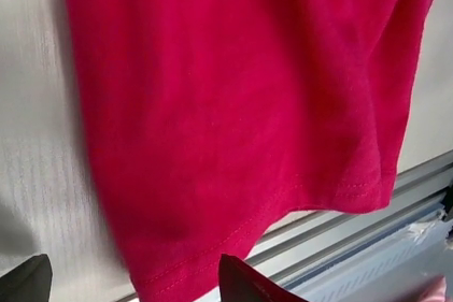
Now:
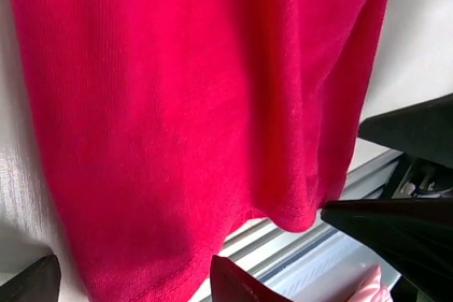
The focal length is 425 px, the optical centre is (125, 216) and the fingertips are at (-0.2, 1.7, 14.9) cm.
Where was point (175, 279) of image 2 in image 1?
[210, 256]
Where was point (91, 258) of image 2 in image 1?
[127, 230]
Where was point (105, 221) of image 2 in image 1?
[144, 197]
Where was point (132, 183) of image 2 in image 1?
[168, 160]
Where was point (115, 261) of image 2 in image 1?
[150, 232]
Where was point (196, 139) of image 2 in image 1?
[231, 121]
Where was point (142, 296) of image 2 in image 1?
[177, 268]
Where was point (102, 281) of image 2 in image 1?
[138, 248]
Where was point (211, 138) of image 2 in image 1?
[247, 120]
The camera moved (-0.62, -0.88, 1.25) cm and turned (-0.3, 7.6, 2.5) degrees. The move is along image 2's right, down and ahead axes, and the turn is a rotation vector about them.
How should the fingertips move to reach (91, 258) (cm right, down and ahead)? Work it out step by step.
In image 1: (127, 230)
Lens distortion: small
Without the rotation = (127, 230) rotated by (0.3, -7.6, -2.5) degrees = (71, 229)
Parallax in y = 229 - 258 = -29 px
Pixels from centre = 229 - 216 = 13 px
Depth = (focal length * move down - pixels from centre * move ahead) / parallax = (425 * (-0.88) - 13 * 1.25) / (-29) = (-374 - 16.25) / (-29) = -390.25 / (-29) = 13.5 cm
Right of the camera = (x - centre x) * depth / focal length = (91 - 125) * 13.5 / 425 = -1.1 cm
Down from the camera = (y - centre y) * depth / focal length = (258 - 216) * 13.5 / 425 = 1.3 cm
Offset = (right, down, depth) - fingertips = (-1.1, 1.3, 13.5) - (-0.2, 1.7, 14.9) = (-0.9, -0.4, -1.4) cm
Would the fingertips close on that exact spot? maybe
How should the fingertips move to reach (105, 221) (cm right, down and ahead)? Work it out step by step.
In image 1: (144, 197)
Lens distortion: small
Without the rotation = (144, 197) rotated by (0.3, -7.6, -2.5) degrees = (87, 195)
Parallax in y = 195 - 221 = -26 px
Pixels from centre = 195 - 216 = -21 px
Depth = (focal length * move down - pixels from centre * move ahead) / parallax = (425 * (-0.88) - (-21) * 1.25) / (-26) = (-374 - (-26.25)) / (-26) = -347.75 / (-26) = 13.4 cm
Right of the camera = (x - centre x) * depth / focal length = (105 - 125) * 13.4 / 425 = -0.6 cm
Down from the camera = (y - centre y) * depth / focal length = (221 - 216) * 13.4 / 425 = 0.2 cm
Offset = (right, down, depth) - fingertips = (-0.6, 0.2, 13.4) - (-0.2, 1.7, 14.9) = (-0.4, -1.5, -1.5) cm
Would the fingertips close on that exact spot? no
